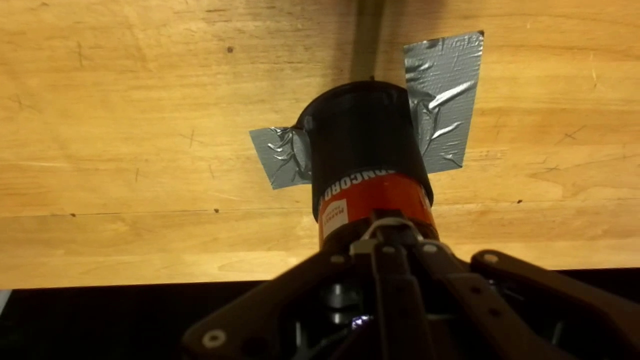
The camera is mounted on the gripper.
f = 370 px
1. How far are the surface at <89, 205> and the surface at <40, 191> from each other in centimetres? A rough figure will do.
4 cm
2. How far from the camera would you say the surface at <89, 205> is in centimetres? A rough figure will do.
34 cm
3. What depth does the camera see the surface at <40, 191> at in centimetres? A rough figure will do.
33 cm
4. How far is the surface at <531, 278> from where the picture was taken in centimetres? A rough figure will do.
11 cm
5. Estimate the camera's range to the surface at <314, 151>. Use centimetres. A rough figure will do.
25 cm
